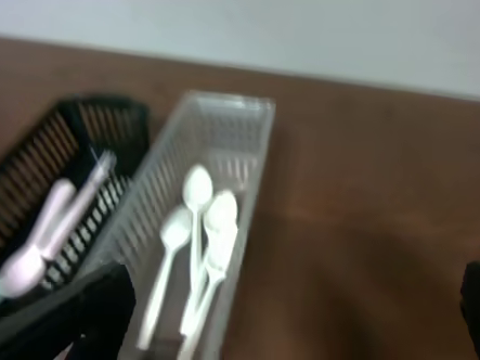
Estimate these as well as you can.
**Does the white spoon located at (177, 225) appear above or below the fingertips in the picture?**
above

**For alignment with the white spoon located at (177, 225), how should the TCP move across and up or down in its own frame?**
14.0cm left, then 17.4cm down

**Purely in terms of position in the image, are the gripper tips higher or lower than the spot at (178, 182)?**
lower

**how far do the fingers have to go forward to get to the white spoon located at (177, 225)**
28.5cm

